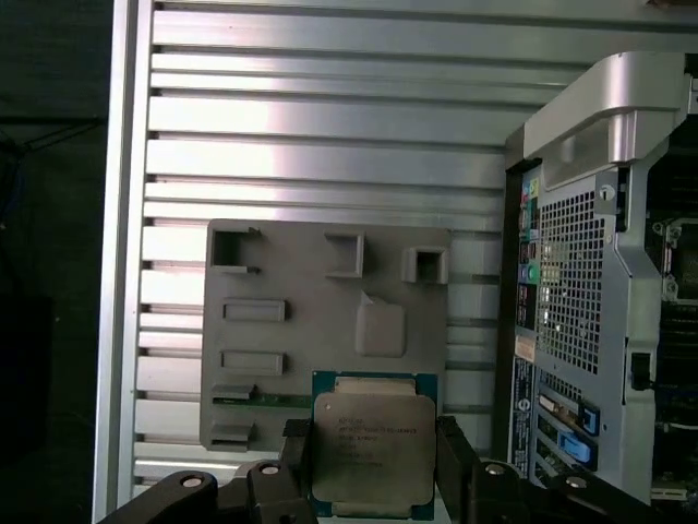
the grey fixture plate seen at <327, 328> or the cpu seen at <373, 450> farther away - the grey fixture plate
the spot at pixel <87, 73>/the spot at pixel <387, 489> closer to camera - the spot at pixel <387, 489>
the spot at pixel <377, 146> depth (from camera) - 39.7 cm
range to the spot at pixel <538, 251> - 33.9 cm
